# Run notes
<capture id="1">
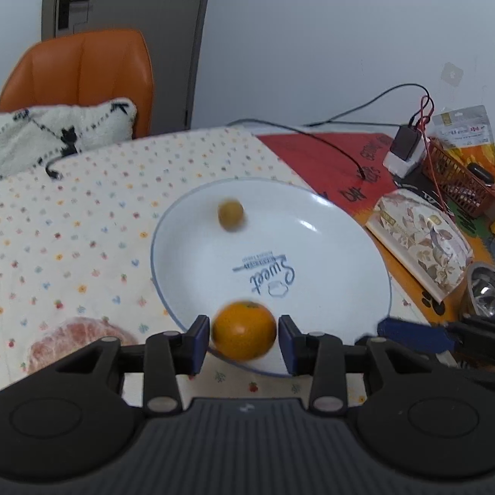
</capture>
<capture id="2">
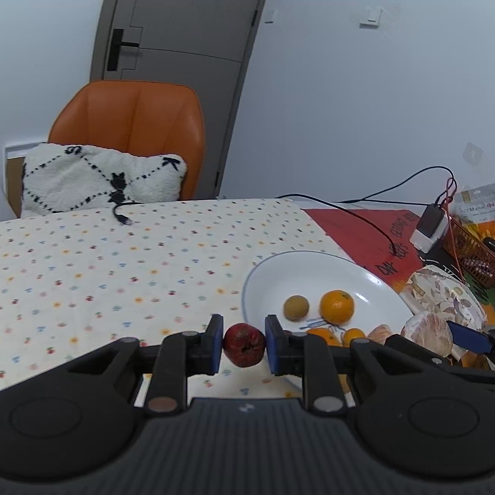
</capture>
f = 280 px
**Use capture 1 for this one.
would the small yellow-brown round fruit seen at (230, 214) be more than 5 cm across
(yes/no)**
No.

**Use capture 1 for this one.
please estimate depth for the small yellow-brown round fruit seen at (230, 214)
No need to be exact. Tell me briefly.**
27 cm, roughly.

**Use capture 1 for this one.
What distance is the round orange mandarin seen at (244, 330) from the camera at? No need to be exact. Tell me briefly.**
It's about 14 cm away.

